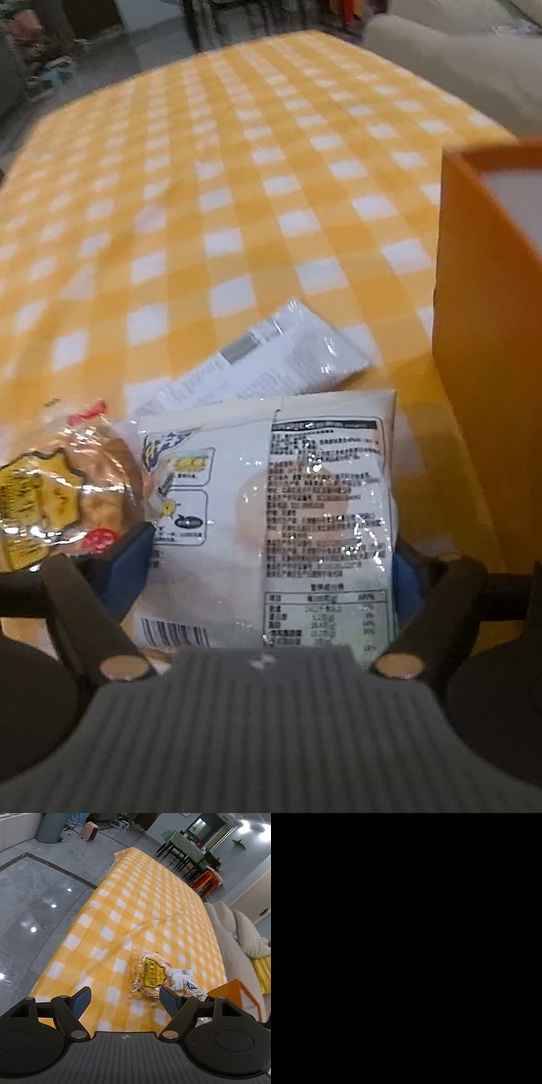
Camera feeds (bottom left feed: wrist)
Question: When you look at this photo, can you tell me which of the two, the floor near (10, 913) or pixel (30, 987), is positioned farther away from the camera that took it?
Answer: The floor near (10, 913).

Question: Report the depth value at pixel (16, 944).
Answer: 52.8 centimeters.

Question: How far off is pixel (191, 960) from whoever took this picture?
Answer: 44.9 centimeters.

Question: From the camera's viewpoint, is pixel (256, 961) closer in than pixel (195, 873)? Yes or no?
Answer: Yes.

Question: Is pixel (161, 932) nearer the camera than pixel (137, 1008), or is it the reverse?
Answer: Pixel (137, 1008).

Question: Pixel (137, 1008) and pixel (191, 960): distance?
Answer: 26.4 centimeters.

